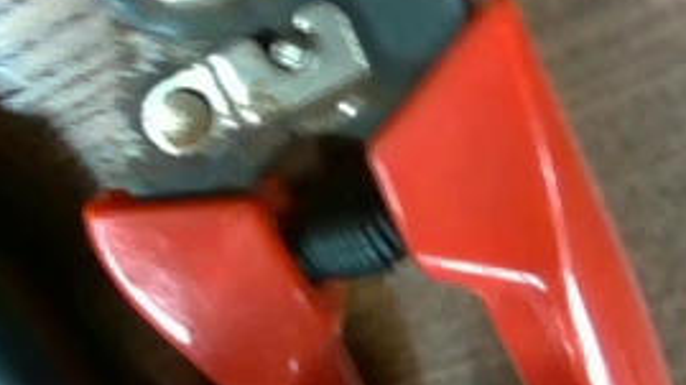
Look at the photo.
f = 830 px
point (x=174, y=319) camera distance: 3.5 in
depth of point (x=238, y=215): 3.3 in
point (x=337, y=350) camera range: 3.6 in
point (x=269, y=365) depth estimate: 3.5 in
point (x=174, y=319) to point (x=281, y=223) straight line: 0.6 in
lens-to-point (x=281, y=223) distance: 3.4 in
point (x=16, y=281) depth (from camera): 3.6 in
